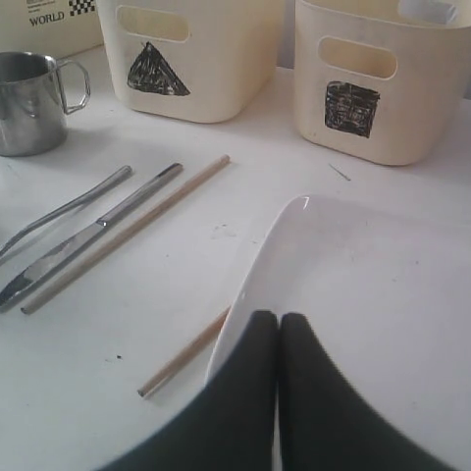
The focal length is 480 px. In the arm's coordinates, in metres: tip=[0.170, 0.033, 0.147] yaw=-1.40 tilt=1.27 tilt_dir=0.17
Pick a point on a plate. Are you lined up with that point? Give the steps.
Plate: pixel (427, 315)
Spot straight below the gripper: below the image
Gap right in the image ≈ 0.111 m
Gap up in the image ≈ 0.154 m
Image right, in the arm's axes = (cos(yaw), sin(yaw)) = (cos(-1.40), sin(-1.40)) = (0.170, -0.985)
Image up, in the arm's axes = (-sin(yaw), cos(yaw)) = (0.985, 0.170)
Move = gap right × image right + gap up × image up = 0.111 × (0.170, -0.985) + 0.154 × (0.985, 0.170) = (0.171, -0.083) m
Target = tip + move = (0.170, 0.033) + (0.171, -0.083) = (0.341, -0.050) m
Distance to move = √(0.171² + (-0.083)²) = 0.190 m
Lined up (within 0.02 m)? 0.190 ≥ 0.02, so no
